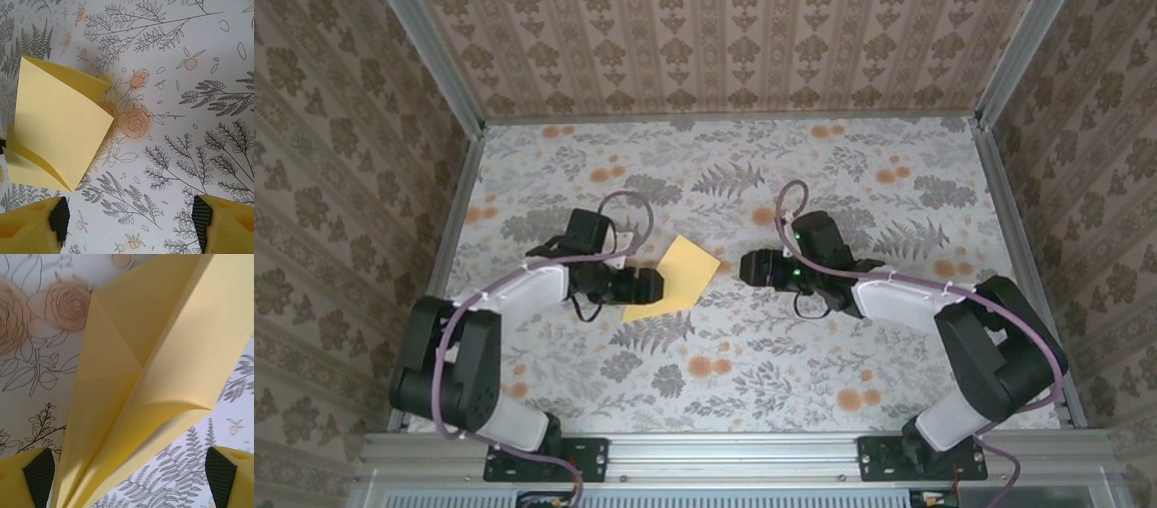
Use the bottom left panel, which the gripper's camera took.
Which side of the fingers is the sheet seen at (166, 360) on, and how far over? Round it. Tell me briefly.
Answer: 2cm right, more or less.
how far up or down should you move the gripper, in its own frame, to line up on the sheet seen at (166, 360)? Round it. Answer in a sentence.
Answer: That's 4cm up, gripper frame.
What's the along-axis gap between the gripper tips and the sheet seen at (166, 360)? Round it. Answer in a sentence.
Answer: It's 3cm.
